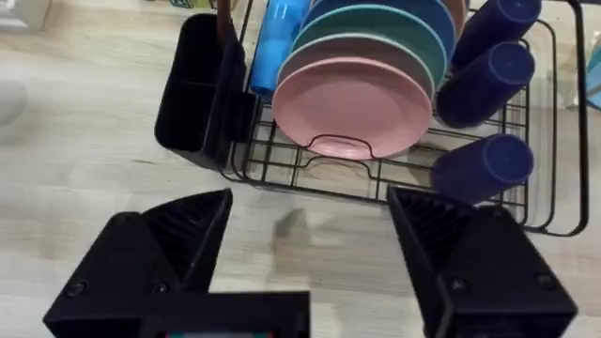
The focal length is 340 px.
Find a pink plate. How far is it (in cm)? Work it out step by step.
Position in the image: (347, 98)
Endpoints: (272, 108), (431, 108)
Span in the image = 431 − 272 = 159 px
Physical span ≈ 17.2 cm
Distance = focal length × physical span / span in the image = 340 × 17.2 / 159 = 36.8 cm
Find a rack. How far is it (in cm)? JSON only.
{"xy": [272, 163], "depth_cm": 46.0}
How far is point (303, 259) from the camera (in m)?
0.43
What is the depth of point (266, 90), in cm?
42.3
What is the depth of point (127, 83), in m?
0.49
